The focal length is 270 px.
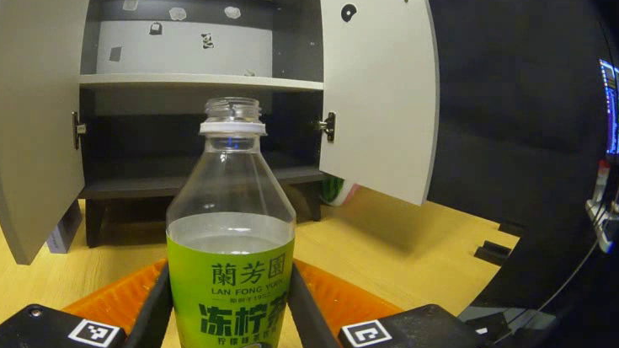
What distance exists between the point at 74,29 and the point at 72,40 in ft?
0.069

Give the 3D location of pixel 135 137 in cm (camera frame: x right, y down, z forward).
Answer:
(-39.8, -9.0, 52.0)

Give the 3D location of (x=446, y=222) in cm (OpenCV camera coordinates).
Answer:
(35.9, 14.2, 61.8)

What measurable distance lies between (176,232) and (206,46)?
2.094 feet

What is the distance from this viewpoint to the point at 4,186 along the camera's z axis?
9.9cm

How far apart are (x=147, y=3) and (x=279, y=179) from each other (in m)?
0.574

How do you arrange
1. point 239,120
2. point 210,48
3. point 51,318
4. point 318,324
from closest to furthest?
point 51,318 < point 318,324 < point 239,120 < point 210,48

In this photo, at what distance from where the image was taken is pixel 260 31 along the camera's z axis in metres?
0.630

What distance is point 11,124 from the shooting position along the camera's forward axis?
0.103m

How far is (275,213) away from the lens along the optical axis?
11.3 centimetres

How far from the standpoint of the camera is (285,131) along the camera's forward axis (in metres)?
0.635

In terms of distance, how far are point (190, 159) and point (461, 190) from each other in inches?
34.91

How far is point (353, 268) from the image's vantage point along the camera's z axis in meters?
0.434

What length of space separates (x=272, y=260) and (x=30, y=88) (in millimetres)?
254

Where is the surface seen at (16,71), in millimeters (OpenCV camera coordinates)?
(-215, -86, 95)

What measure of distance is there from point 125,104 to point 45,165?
0.379 meters

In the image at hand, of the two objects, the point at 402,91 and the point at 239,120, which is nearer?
the point at 239,120

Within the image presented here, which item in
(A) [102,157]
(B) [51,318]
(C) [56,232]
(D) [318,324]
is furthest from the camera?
(A) [102,157]

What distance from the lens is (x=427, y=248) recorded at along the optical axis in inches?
19.81

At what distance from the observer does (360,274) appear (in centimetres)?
41.8

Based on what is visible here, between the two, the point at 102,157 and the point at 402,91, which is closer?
the point at 402,91

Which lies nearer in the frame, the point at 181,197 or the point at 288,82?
the point at 181,197

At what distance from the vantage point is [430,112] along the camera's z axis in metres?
0.332
